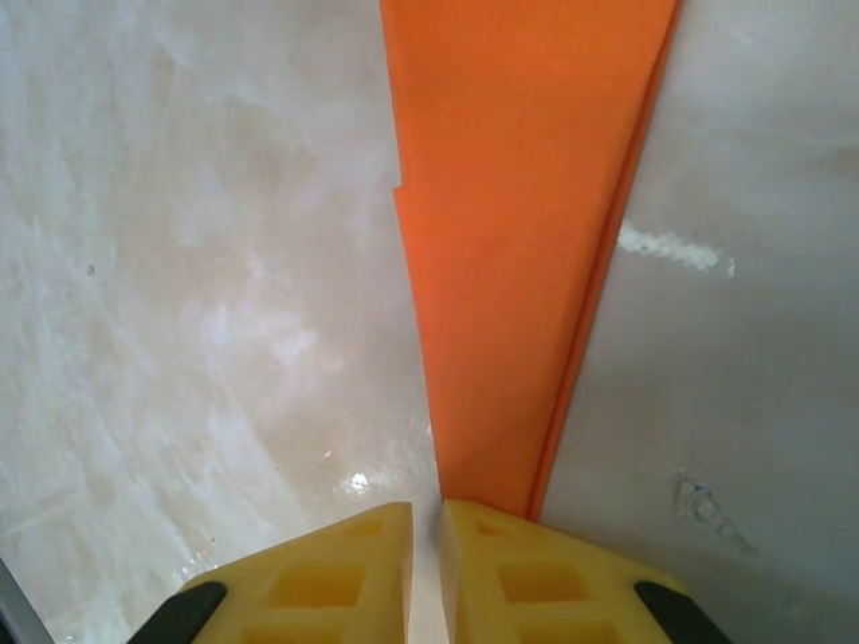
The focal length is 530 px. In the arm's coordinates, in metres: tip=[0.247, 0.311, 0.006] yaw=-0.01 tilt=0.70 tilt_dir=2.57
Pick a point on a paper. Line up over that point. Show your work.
Paper: pixel (522, 240)
Spot straight below the gripper: (438, 523)
Error right in the picture ≈ 0.016 m
Error up in the picture ≈ 0.050 m
Picture right, in the arm's axes = (cos(yaw), sin(yaw)) = (cos(-0.01), sin(-0.01)) = (1.000, -0.010)
Picture up, in the arm's axes = (-sin(yaw), cos(yaw)) = (0.010, 1.000)
Move = error right · picture right + error up · picture up = 0.016 · (1.000, -0.010) + 0.050 · (0.010, 1.000) = (0.017, 0.050) m
New position = tip + move = (0.247, 0.311) + (0.017, 0.050) = (0.264, 0.361) m
Distance to move = √(0.017² + 0.050²) = 0.053 m
Lined up before the move (within 0.02 m)? 0.053 ≥ 0.02, so no
